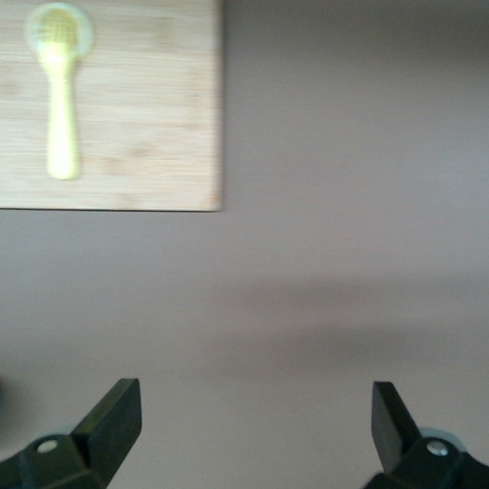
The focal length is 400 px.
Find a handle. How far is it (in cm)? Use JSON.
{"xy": [63, 165], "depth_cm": 42.3}
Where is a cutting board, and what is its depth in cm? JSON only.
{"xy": [147, 84], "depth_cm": 43.0}
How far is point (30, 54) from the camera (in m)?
0.411
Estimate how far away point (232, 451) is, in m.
0.478
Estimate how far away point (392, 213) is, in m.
0.487
